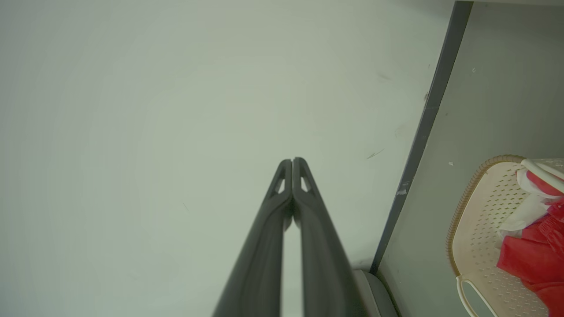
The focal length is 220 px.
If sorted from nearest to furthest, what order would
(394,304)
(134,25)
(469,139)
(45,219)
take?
(134,25) < (469,139) < (45,219) < (394,304)

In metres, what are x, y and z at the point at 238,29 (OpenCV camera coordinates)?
(-0.083, -0.245, 0.413)

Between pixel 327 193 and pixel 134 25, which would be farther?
pixel 327 193

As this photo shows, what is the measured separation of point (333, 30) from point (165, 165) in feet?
1.715

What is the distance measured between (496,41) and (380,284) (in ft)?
3.414

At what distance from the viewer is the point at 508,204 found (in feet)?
1.231

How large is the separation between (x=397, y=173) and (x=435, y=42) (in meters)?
0.424

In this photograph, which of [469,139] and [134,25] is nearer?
[134,25]

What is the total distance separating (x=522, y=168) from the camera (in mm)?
319

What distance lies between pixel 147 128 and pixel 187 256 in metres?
0.584

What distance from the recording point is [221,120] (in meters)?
0.533

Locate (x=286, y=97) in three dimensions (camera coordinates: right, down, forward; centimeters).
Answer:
(1.2, -14.4, 52.1)

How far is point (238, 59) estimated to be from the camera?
0.449 meters

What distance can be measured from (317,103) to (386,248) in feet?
2.787

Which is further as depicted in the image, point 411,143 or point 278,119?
point 411,143

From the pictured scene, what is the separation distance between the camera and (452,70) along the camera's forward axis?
0.524 meters

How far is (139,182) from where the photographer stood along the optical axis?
1.962ft

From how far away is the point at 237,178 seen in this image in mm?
663

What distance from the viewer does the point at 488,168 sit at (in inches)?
12.79

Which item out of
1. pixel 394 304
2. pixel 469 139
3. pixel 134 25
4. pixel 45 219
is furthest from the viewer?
pixel 394 304

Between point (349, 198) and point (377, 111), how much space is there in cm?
36.2

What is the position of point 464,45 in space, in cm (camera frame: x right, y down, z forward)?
(41.8, -25.8, 48.2)

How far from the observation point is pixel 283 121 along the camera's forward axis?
0.563 m
